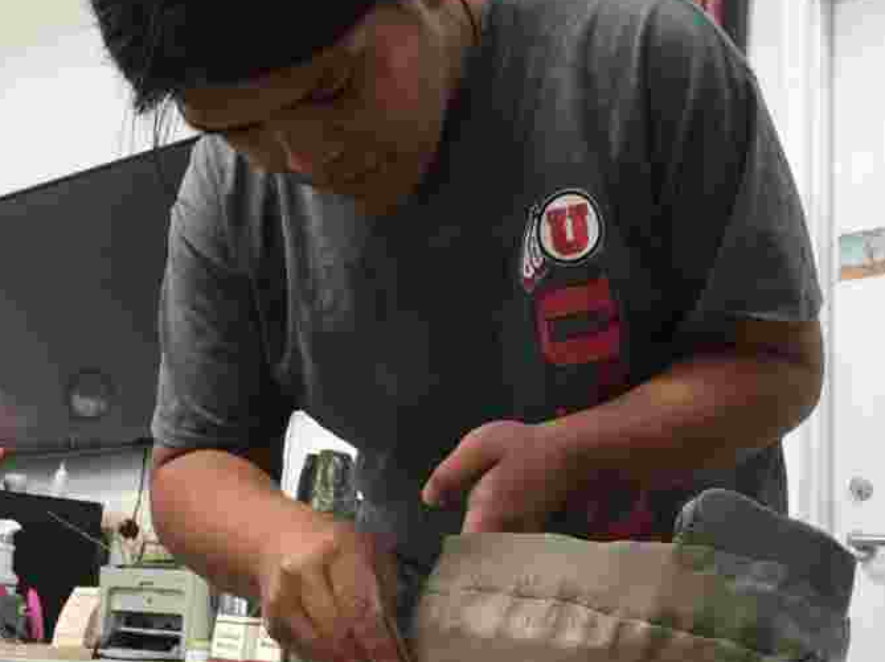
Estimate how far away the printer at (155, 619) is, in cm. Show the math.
Endpoints: (99, 611), (214, 611)
True span ~ 21.5 cm
Apparent span = 214 - 99 = 115 px
Focal length ~ 1180 px
Depth = focal length * true span / apparent span = 1180 * 21.5 / 115 = 220.6 cm
